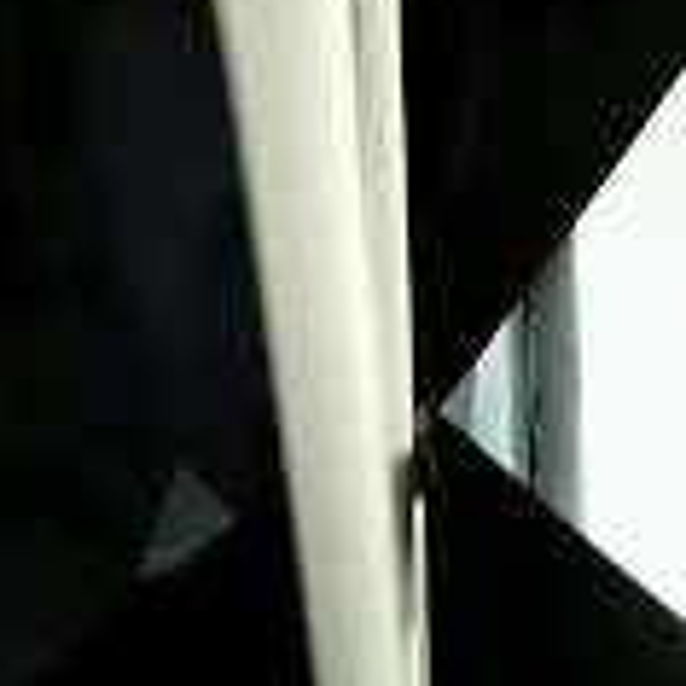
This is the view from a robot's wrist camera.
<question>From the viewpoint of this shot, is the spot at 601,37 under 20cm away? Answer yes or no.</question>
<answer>no</answer>
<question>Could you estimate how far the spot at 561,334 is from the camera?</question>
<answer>about 28.8cm</answer>
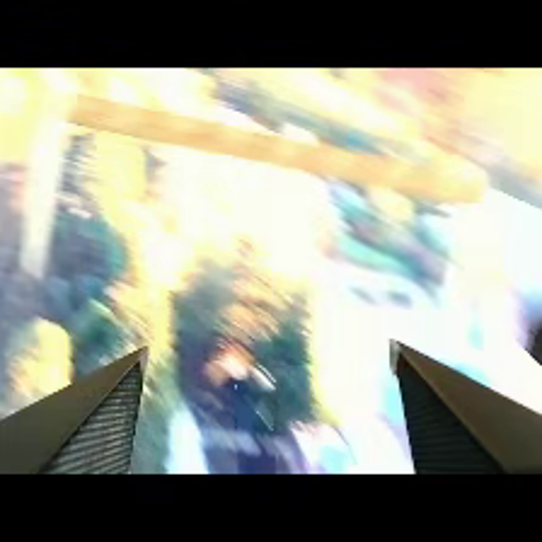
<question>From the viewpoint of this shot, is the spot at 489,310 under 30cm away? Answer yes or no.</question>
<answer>no</answer>
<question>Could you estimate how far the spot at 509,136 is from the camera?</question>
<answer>about 42.6cm</answer>
